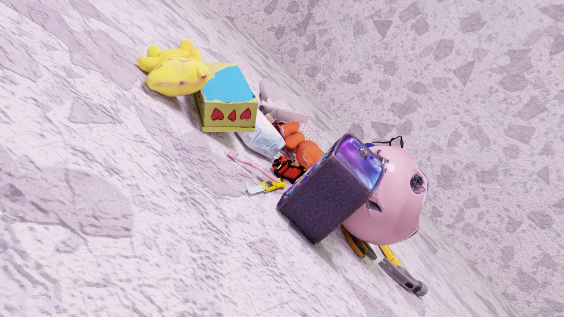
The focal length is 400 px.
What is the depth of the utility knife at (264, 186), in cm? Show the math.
Edges: (246, 190), (286, 183)
Actual span parallel to the image plane ≈ 8.7 cm
Span in pixels = sqrt((286 - 246)^2 + (190 - 183)^2) = 41 px
Distance from the camera = focal length * actual span / span in pixels = 400 * 8.7 / 41 = 84.9 cm
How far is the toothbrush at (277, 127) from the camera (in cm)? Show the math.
Edges: (268, 113), (289, 155)
Actual span parallel to the image plane ≈ 13.4 cm
Span in pixels = sqrt((289 - 268)^2 + (155 - 113)^2) = 47 px
Distance from the camera = focal length * actual span / span in pixels = 400 * 13.4 / 47 = 114.0 cm
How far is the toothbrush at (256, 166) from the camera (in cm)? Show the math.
Edges: (228, 152), (280, 182)
Actual span parallel to the image plane ≈ 12.9 cm
Span in pixels = sqrt((280 - 228)^2 + (182 - 152)^2) = 60 px
Distance from the camera = focal length * actual span / span in pixels = 400 * 12.9 / 60 = 86.0 cm
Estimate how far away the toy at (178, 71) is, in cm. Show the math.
Edges: (140, 68), (207, 68)
Actual span parallel to the image plane ≈ 14.7 cm
Span in pixels = 207 - 140 = 67 px
Distance from the camera = focal length * actual span / span in pixels = 400 * 14.7 / 67 = 87.8 cm
